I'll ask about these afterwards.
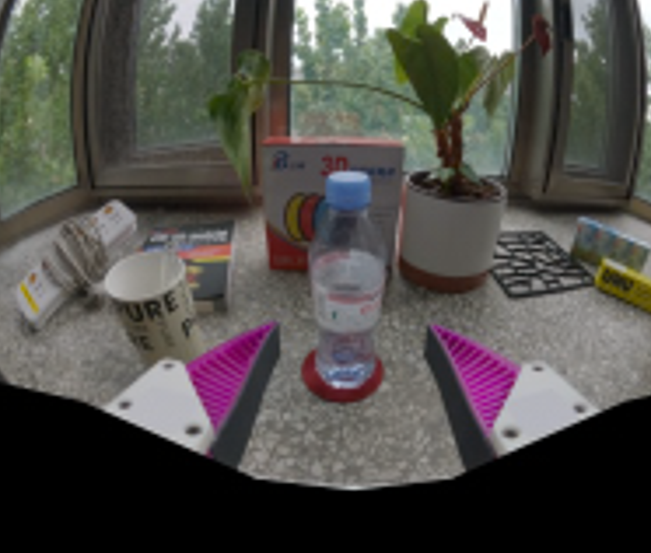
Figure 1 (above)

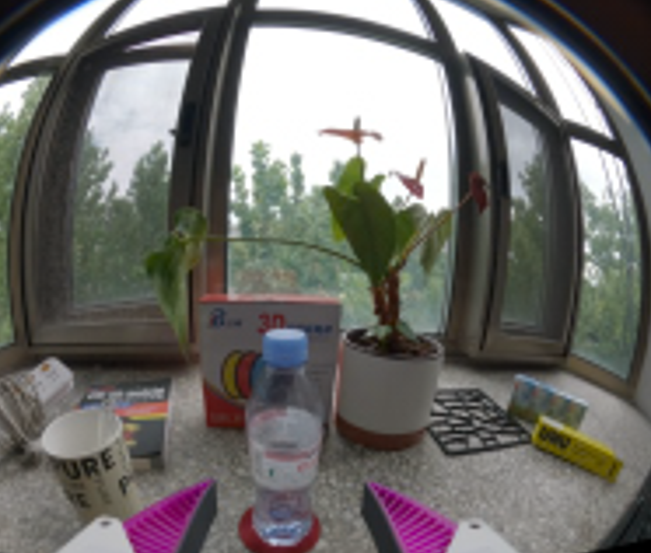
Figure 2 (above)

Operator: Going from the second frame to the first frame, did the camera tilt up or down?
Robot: down
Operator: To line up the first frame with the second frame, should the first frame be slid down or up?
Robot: down
